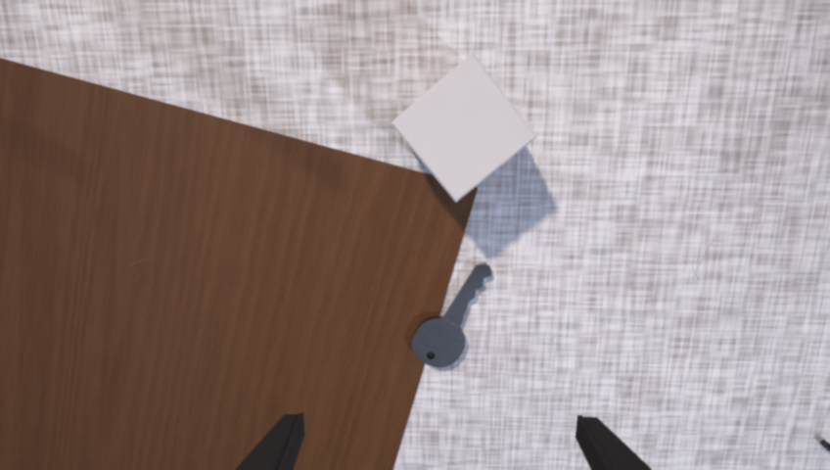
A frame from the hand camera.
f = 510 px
horizontal and vertical end effector correction for the cube = right: 0 inches / up: 4 inches
the cube along-axis offset from fingertips = 2 inches
the spot at pixel column 328, row 193 side relative to gripper (left/right) = left
hand lateral shift for the spot at pixel column 34, row 89 = left: 7 inches
the spot at pixel column 438, row 28 approach depth from the jaw tips = 3 inches
Cam view up-or-down from the tool axis for the spot at pixel column 34, row 89 = up
